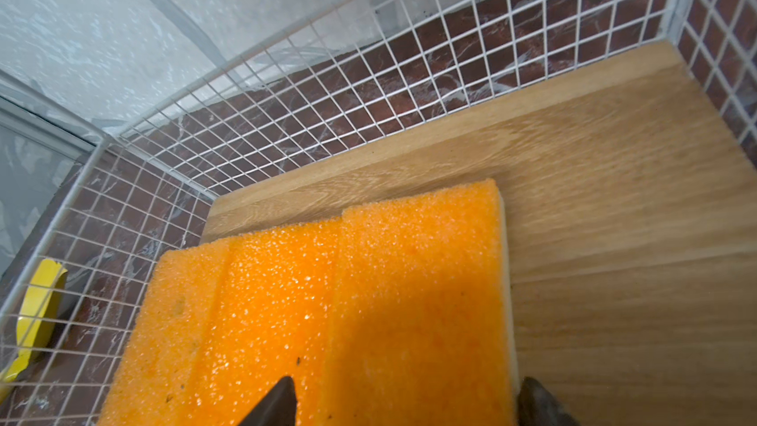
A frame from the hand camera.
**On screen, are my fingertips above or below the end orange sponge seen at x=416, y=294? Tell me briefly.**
In the image, the fingertips are below the end orange sponge seen at x=416, y=294.

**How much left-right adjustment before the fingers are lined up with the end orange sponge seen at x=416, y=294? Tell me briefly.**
Roughly 0.6 cm to the right.

